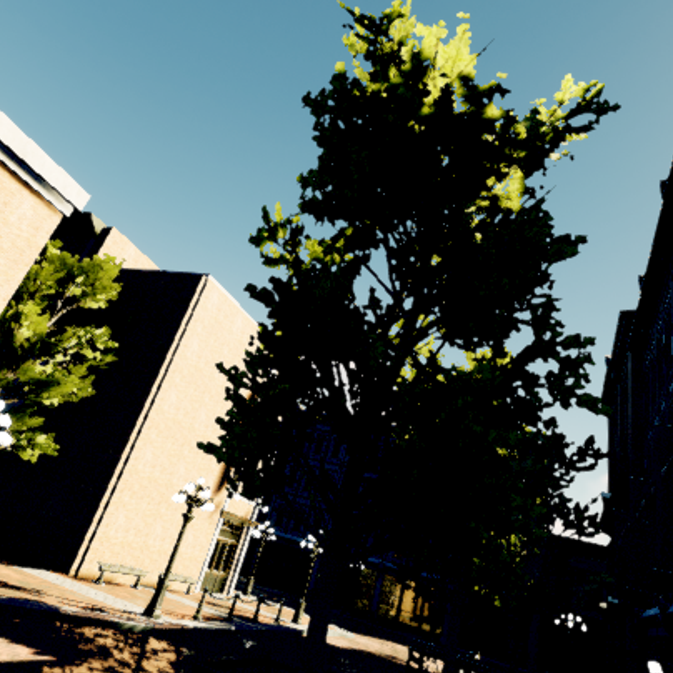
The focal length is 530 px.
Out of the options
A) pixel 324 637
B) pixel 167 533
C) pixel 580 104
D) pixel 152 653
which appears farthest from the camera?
pixel 167 533

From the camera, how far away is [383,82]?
28.0 feet

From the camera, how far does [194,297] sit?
22.8 m

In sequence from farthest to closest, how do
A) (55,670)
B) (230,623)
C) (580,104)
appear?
(230,623), (55,670), (580,104)

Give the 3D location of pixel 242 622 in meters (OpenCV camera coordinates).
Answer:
(-3.20, 9.70, 20.05)

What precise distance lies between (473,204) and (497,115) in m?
2.01

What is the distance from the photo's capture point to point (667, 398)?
643 inches

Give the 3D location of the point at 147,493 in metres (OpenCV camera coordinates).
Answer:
(-7.20, 5.84, 21.64)

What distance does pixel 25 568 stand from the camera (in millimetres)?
17619

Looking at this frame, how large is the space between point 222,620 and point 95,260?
13.1m

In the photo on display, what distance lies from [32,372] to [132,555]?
27.6 feet

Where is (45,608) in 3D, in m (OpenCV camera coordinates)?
(-6.37, 5.87, 12.82)

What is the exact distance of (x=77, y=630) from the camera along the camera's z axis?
12508 mm

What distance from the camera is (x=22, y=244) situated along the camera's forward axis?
604 inches

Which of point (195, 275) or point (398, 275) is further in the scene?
point (195, 275)

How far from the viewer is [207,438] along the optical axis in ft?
81.0

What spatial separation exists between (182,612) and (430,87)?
17.6 metres

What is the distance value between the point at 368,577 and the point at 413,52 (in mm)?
39582

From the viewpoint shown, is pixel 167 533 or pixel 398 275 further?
pixel 167 533

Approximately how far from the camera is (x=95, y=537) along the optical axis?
64.3 feet

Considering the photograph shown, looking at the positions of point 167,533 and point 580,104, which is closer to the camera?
point 580,104

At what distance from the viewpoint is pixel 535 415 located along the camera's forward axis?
6846 mm

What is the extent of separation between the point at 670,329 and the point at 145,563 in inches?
822
